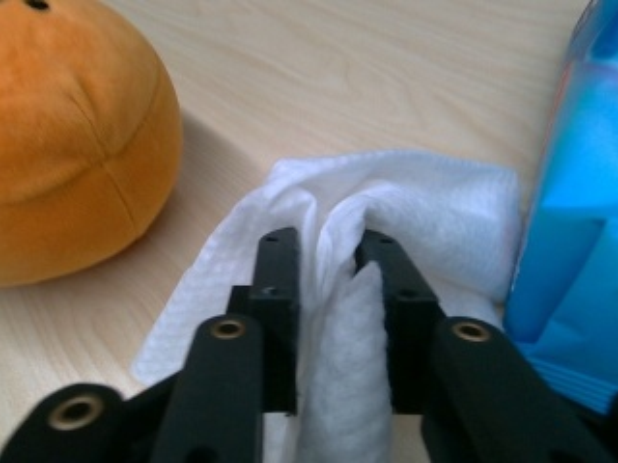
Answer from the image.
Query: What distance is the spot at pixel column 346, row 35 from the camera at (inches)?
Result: 9.9
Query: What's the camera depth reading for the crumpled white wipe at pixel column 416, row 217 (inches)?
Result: 4.2
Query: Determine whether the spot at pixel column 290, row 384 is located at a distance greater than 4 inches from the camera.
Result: No.
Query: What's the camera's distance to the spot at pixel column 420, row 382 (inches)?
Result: 2.9
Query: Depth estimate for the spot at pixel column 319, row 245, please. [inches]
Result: 3.8
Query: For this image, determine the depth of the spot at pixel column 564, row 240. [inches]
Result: 4.3
